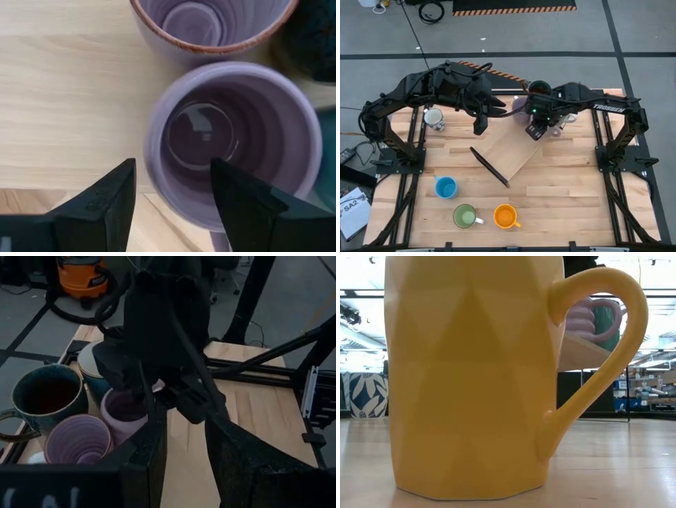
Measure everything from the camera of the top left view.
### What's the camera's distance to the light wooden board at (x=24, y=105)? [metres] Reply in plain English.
Measured from the camera, the light wooden board at (x=24, y=105) is 0.213 metres away.

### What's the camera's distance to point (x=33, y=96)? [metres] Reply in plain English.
Measured from the camera, point (x=33, y=96) is 0.213 metres away.

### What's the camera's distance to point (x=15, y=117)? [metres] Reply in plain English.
Measured from the camera, point (x=15, y=117) is 0.213 metres away.

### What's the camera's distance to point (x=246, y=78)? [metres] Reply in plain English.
Measured from the camera, point (x=246, y=78) is 0.119 metres away.

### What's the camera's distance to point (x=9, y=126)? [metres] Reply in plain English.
Measured from the camera, point (x=9, y=126) is 0.213 metres away.

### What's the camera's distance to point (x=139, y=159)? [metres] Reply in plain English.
Measured from the camera, point (x=139, y=159) is 0.216 metres away.

